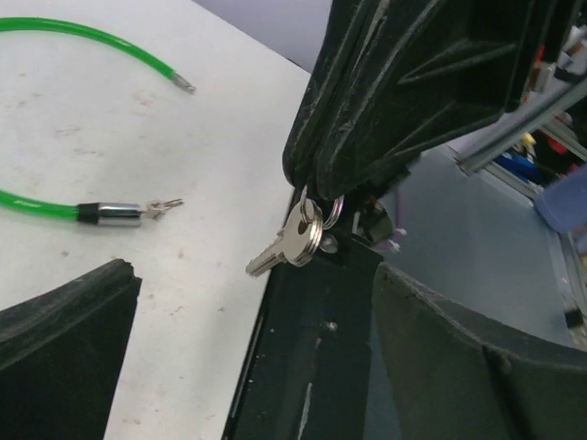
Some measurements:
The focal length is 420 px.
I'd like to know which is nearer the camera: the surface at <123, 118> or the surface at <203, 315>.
the surface at <203, 315>
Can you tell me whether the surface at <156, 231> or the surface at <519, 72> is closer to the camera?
the surface at <519, 72>
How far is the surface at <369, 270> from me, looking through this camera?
55.0 centimetres
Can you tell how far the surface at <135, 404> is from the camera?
33.7 centimetres
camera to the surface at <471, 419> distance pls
7.4 centimetres
